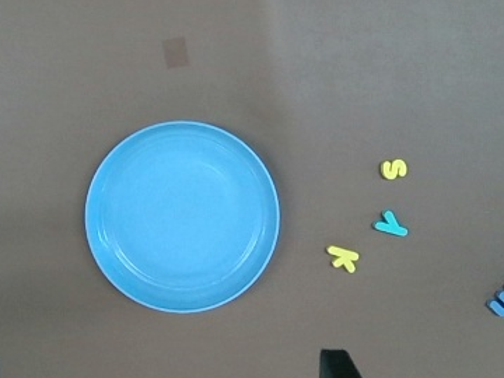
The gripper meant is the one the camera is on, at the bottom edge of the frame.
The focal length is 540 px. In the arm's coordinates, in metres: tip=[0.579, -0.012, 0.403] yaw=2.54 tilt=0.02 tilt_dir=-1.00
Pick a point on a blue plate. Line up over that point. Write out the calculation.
Blue plate: pixel (181, 200)
Where the gripper would land: (193, 185)
Gap right in the picture ≈ -0.012 m
Gap up in the picture ≈ -0.016 m
Picture right, in the arm's axes = (cos(yaw), sin(yaw)) = (cos(2.54), sin(2.54)) = (-0.824, 0.566)
Picture up, in the arm's axes = (-sin(yaw), cos(yaw)) = (-0.566, -0.824)
Move = gap right × picture right + gap up × picture up = -0.012 × (-0.824, 0.566) + (-0.016) × (-0.566, -0.824) = (0.019, 0.006) m
Target = tip + move = (0.579, -0.012) + (0.019, 0.006) = (0.598, -0.006) m
Length of the move = √(0.019² + 0.006²) = 0.01992 m
Lined up before moving (within 0.02 m)? 0.01992 < 0.02, so yes
